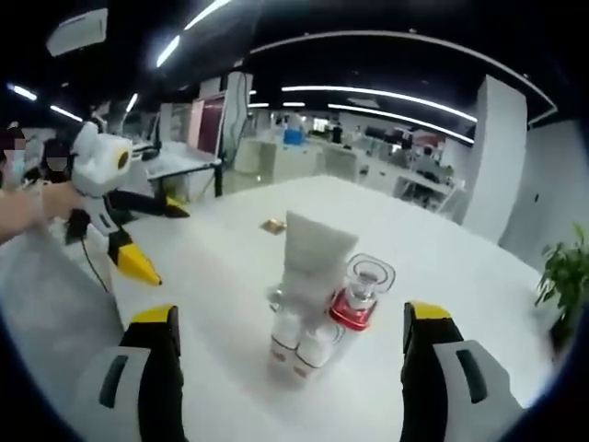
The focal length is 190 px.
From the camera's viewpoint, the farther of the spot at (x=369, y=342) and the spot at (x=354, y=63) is the spot at (x=354, y=63).
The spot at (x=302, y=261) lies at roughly 15.8 cm from the camera.
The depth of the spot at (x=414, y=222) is 69.2 cm.
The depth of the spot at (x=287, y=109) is 447.4 cm.
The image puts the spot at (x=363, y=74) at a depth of 311.8 cm.
